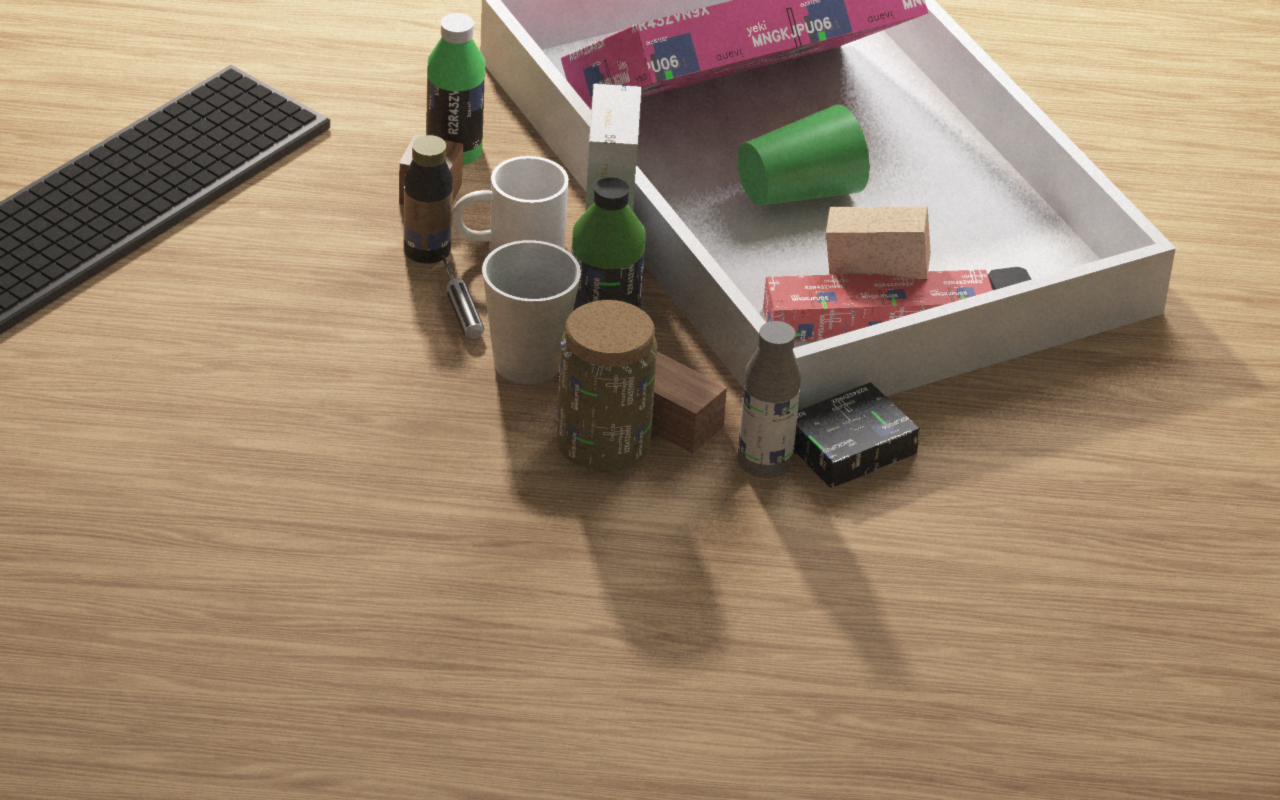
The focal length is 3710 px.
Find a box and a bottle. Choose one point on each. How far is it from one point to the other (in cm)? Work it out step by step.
Box: pixel (861, 299), depth ≈ 328.3 cm
Bottle: pixel (609, 247), depth ≈ 319.8 cm
Difference in the image plane ≈ 22.6 cm
Depth difference = 328.3 - 319.8 = 8.5 cm
Distance = √(difference in the image plane² + depth difference²) = √(22.6² + 8.5²) = 24.1 cm
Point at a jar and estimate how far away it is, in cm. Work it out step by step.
Location: (606, 386)
Edge pixels: (602, 471), (611, 300)
Size in the image = √((611 - 602)² + (471 - 300)²) = 171 px
Real size ≈ 14.6 cm
Depth = focal length × real size / size in the image = 3710 × 14.6 / 171 = 316.8 cm
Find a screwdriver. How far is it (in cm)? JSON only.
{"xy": [463, 306], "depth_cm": 328.2}
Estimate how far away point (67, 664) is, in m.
2.938
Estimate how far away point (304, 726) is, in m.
2.900
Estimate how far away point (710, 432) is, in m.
3.185
